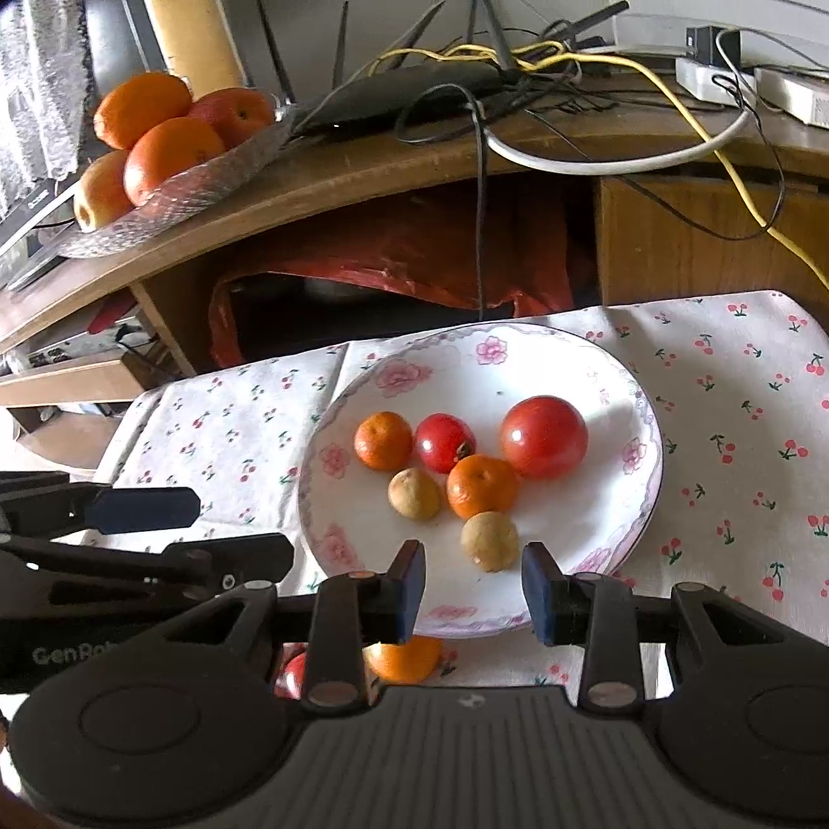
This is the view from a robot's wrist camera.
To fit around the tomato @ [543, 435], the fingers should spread 41 millimeters.
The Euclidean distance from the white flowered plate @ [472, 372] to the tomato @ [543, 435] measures 86 millimeters.
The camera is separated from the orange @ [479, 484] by 215 millimeters.
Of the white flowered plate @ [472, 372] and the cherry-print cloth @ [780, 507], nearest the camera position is the cherry-print cloth.
